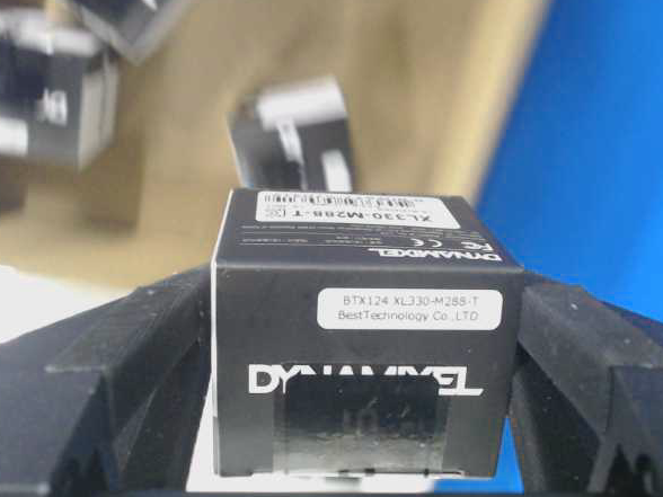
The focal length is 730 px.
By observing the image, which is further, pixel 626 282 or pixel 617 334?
pixel 626 282

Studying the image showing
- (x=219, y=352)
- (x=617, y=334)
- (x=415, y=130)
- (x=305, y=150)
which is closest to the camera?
(x=617, y=334)

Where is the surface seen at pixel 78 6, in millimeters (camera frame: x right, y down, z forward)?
(-95, -91, 277)

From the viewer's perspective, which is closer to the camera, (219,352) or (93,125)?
(219,352)

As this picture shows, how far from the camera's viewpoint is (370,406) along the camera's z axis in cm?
13.0

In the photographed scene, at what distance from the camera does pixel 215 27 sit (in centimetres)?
33.1

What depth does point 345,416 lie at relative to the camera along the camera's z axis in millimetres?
131

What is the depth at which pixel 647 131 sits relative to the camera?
35.7cm

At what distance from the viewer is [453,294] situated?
12.5 cm

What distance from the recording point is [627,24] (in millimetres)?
336

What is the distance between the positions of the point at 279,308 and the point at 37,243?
0.248 metres

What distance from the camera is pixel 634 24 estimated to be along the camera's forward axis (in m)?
0.336

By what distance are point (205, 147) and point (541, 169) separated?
16.4 cm

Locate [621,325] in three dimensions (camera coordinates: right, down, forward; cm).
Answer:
(4.2, 1.1, 10.7)

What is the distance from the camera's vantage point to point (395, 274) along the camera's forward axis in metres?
0.123

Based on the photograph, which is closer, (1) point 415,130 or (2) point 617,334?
(2) point 617,334

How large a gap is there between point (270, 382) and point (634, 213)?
11.74 inches

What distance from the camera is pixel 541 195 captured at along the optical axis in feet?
1.206

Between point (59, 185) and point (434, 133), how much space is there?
0.184m

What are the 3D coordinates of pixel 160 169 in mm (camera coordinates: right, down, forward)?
(-83, -38, 356)

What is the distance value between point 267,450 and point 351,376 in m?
0.021

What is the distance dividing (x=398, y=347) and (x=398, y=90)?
23.7 cm

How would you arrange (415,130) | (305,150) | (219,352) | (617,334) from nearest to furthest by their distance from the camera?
(617,334) < (219,352) < (305,150) < (415,130)
